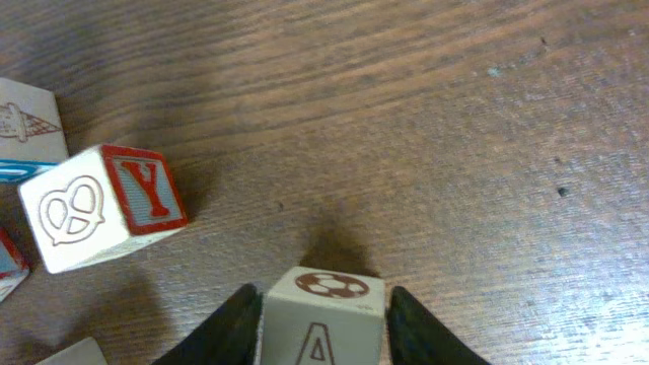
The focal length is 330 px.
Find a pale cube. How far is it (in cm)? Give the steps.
Position in the image: (326, 304)
Edges: (264, 314), (384, 321)
Size in the image = √((384 − 264)² + (321 − 314)²) = 120 px
True size ≈ 3.0 cm
Depth = focal length × true size / size in the image = 330 × 3.0 / 120 = 8.2 cm
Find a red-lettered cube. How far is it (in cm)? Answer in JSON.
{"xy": [102, 204], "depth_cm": 9.8}
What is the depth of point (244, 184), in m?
0.124
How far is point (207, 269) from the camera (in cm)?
12.5
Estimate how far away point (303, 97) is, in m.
0.121
